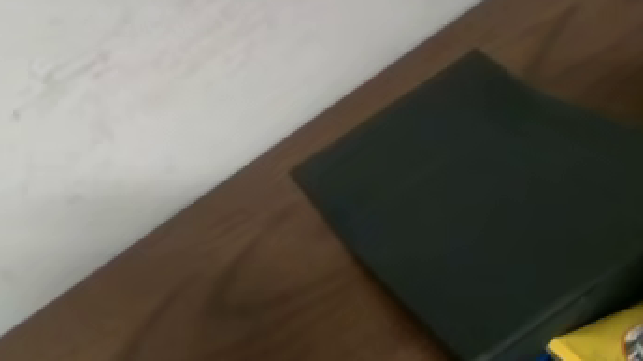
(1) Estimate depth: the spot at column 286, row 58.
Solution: Approximately 537mm.
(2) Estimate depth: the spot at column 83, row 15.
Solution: Approximately 412mm.
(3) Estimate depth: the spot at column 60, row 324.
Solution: Approximately 484mm.
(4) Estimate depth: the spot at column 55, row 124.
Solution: Approximately 444mm.
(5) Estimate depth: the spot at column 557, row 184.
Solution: Approximately 366mm.
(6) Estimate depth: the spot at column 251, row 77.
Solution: Approximately 527mm.
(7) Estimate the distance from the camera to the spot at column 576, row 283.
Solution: Close to 329mm.
